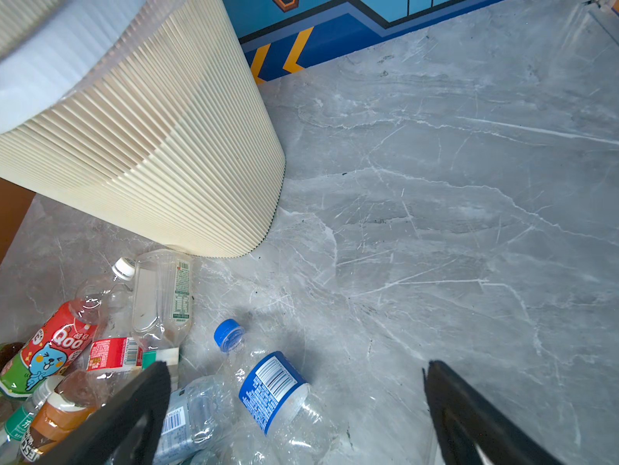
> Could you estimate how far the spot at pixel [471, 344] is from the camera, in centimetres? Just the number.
25.8
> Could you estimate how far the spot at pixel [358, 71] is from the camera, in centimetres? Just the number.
44.9
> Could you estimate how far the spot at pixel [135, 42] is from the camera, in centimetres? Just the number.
15.2
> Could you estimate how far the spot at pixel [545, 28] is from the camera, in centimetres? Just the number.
37.5
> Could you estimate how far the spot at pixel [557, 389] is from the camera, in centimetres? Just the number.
23.1
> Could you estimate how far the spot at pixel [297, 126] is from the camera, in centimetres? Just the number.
43.8
